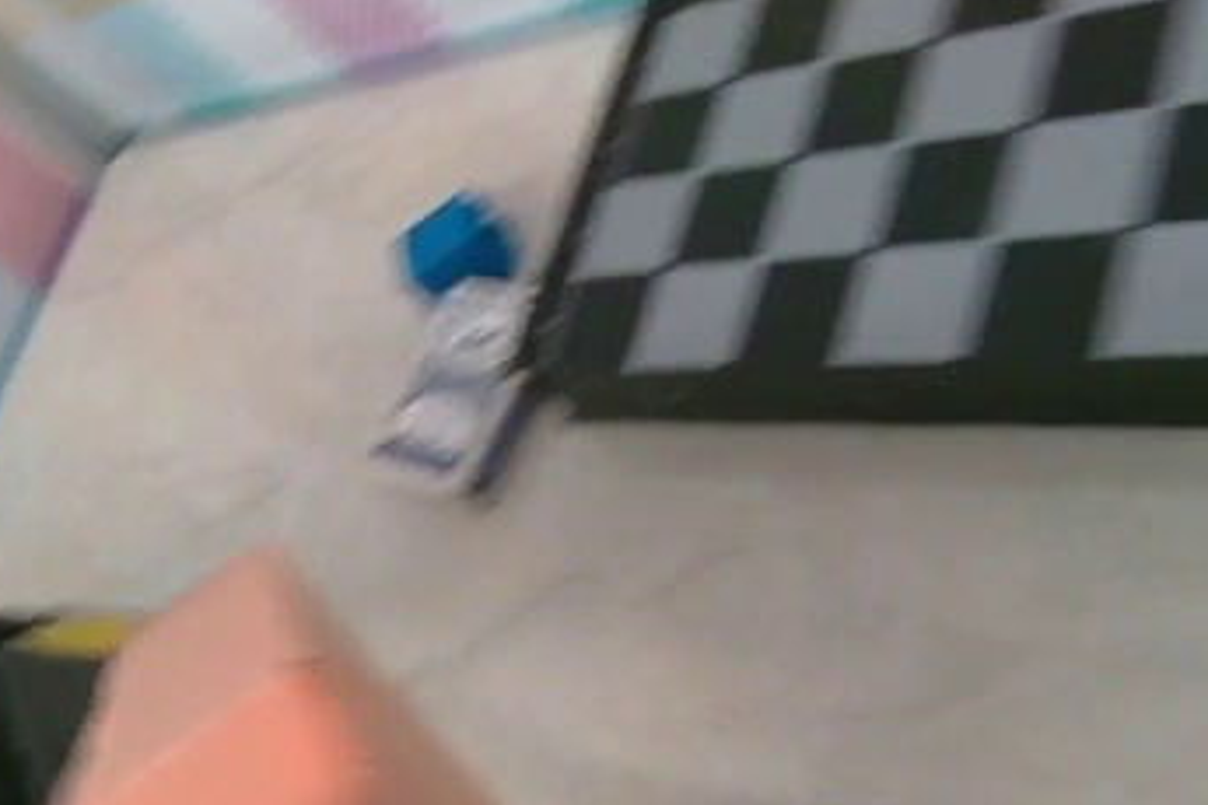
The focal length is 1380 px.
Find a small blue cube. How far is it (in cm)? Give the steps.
Position in the image: (456, 243)
Opposite edges: (405, 256), (510, 228)
Size in the image = sqrt((510 - 405)^2 + (256 - 228)^2) = 109 px
Real size ≈ 4.7 cm
Distance from the camera = focal length * real size / size in the image = 1380 * 4.7 / 109 = 59.5 cm
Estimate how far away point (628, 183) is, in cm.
51.2
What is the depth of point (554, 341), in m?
0.501
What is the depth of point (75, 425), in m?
0.799
